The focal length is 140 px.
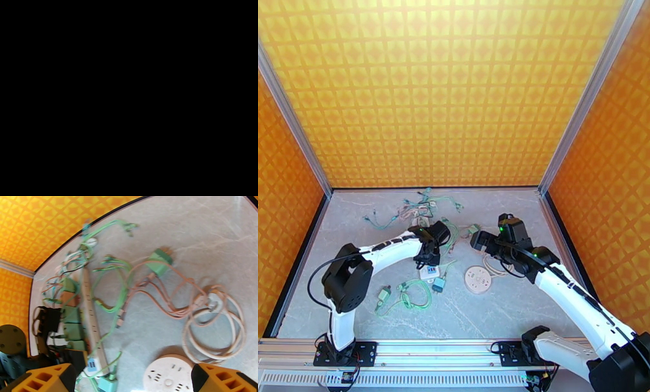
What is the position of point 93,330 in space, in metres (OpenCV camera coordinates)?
(-0.097, 0.071, 0.318)

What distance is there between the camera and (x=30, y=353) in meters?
0.548

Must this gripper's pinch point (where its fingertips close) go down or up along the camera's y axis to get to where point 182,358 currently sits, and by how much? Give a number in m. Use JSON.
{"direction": "down", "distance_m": 0.052}

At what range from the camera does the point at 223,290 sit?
21.8 centimetres

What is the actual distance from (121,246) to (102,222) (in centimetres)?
17.3

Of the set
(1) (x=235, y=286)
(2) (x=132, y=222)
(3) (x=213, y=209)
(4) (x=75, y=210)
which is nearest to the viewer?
(1) (x=235, y=286)

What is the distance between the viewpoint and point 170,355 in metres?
0.229

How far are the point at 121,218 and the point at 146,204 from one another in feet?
0.316

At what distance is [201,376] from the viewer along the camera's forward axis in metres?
0.073

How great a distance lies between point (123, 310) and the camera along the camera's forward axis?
0.309 metres

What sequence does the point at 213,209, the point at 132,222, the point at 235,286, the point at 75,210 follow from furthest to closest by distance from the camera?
1. the point at 75,210
2. the point at 132,222
3. the point at 213,209
4. the point at 235,286

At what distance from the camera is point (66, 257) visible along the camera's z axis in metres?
0.458

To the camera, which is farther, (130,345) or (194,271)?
(130,345)

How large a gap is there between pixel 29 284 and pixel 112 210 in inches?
26.73

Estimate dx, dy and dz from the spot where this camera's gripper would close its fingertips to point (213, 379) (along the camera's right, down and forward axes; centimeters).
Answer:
(4.6, -0.1, -3.0)

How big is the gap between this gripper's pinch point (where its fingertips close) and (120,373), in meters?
0.229

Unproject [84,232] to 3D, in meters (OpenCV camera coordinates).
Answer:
(-0.192, -0.268, 0.458)

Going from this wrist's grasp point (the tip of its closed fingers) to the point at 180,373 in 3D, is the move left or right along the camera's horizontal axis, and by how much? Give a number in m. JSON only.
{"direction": "right", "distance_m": 0.079}

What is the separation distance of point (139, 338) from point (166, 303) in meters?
0.092

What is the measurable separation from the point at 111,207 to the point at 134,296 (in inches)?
14.48

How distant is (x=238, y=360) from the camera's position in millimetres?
175

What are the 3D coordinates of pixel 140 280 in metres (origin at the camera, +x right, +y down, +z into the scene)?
(0.016, -0.046, 0.304)

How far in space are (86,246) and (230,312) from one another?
45.0cm

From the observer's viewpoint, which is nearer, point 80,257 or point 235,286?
point 235,286

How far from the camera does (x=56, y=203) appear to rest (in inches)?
12.65

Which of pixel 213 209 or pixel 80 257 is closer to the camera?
pixel 213 209

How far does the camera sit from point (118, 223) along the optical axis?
379 mm
